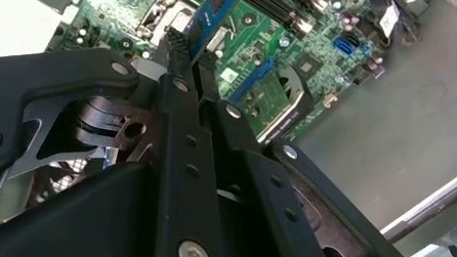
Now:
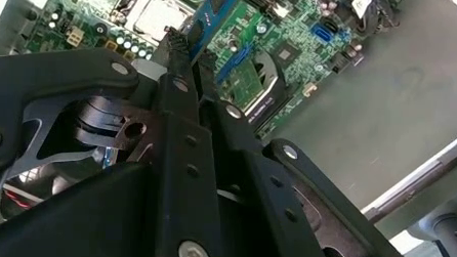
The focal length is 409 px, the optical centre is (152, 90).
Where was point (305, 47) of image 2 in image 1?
[327, 60]
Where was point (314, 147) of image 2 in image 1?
[334, 158]
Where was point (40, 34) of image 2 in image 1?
[67, 48]
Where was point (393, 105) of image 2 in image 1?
[417, 119]
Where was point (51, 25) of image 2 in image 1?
[79, 40]
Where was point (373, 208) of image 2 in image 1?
[402, 221]
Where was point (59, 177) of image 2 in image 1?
hidden
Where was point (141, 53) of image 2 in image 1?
hidden
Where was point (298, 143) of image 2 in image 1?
[320, 154]
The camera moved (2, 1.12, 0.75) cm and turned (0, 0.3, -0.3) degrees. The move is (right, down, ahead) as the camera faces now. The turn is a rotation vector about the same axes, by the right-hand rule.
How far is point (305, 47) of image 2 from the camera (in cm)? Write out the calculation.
Same point in image 1: (327, 60)
Lens distortion: small
Corrected for the turn = (327, 60) rotated by (0, -0.3, 0.3) degrees = (325, 61)
Parallax in x = 325 - 305 = 20 px
Pixels from centre = 325 - 152 = 173 px
Depth = (focal length * move right - pixels from centre * move ahead) / parallax = (409 * 2 - 173 * 0.75) / 20 = (818 - 129.75) / 20 = 688.25 / 20 = 34.4 cm
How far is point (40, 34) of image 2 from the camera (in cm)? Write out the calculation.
Same point in image 1: (67, 48)
Lens distortion: small
Corrected for the turn = (67, 48) rotated by (0, -0.3, 0.3) degrees = (65, 48)
Parallax in x = 65 - 40 = 25 px
Pixels from centre = 65 - 152 = -87 px
Depth = (focal length * move right - pixels from centre * move ahead) / parallax = (409 * 2 - (-87) * 0.75) / 25 = (818 - (-65.25)) / 25 = 883.25 / 25 = 35.3 cm
